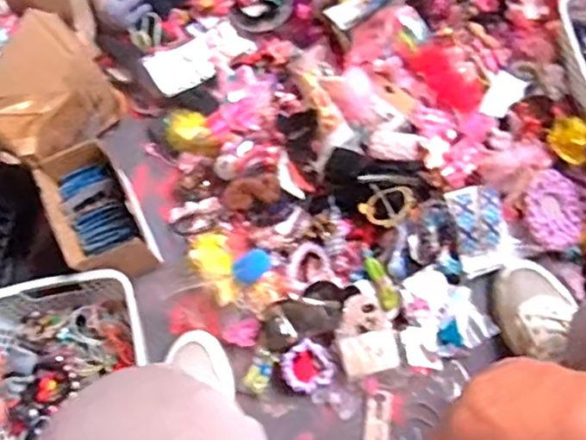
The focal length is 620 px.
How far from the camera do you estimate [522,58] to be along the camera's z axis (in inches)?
34.14

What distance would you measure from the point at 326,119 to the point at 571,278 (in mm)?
367

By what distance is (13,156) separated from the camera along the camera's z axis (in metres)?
0.67

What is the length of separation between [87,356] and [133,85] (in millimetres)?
394

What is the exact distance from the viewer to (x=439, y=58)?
792 millimetres

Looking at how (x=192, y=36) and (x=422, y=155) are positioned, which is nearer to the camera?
(x=422, y=155)

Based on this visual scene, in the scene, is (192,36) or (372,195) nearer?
(372,195)

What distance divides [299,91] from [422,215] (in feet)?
0.78

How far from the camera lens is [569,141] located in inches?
31.05

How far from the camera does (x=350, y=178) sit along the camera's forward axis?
2.562ft

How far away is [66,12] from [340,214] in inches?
15.75

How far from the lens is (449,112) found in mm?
790

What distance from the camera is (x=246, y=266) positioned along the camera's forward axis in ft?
2.59

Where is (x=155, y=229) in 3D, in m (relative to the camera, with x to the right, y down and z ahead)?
(-0.184, 0.012, 0.831)

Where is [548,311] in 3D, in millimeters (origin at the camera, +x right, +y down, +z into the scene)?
(302, 109, 734)

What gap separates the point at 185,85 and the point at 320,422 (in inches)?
18.99

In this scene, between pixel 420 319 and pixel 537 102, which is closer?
pixel 420 319

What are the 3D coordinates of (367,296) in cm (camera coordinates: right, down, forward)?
(9.3, 9.5, 77.5)

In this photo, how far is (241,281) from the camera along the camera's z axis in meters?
0.79

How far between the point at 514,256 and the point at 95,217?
0.53 metres

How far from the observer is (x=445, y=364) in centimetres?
76.1
